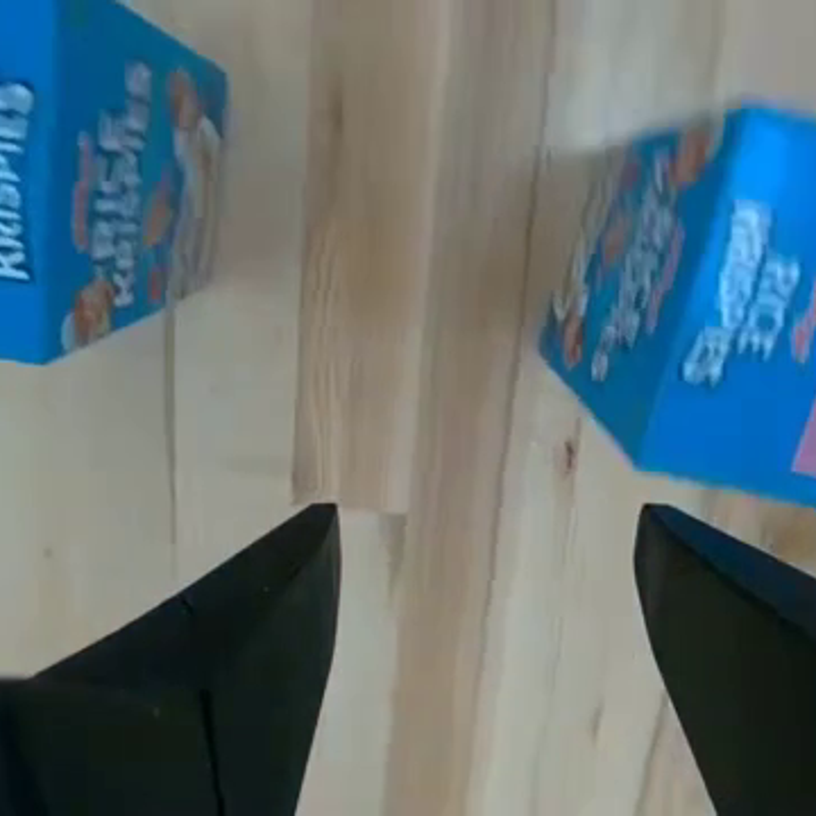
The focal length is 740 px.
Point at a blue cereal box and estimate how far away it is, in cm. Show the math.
Location: (765, 218)
Endpoints: (675, 475), (803, 117)
Size in the image = √((803 - 675)² + (475 - 117)²) = 380 px
Physical size ≈ 7.0 cm
Depth = focal length · physical size / size in the image = 740 · 7.0 / 380 = 13.6 cm
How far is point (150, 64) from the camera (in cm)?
16.7
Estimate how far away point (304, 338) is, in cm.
26.0
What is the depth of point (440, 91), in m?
0.237
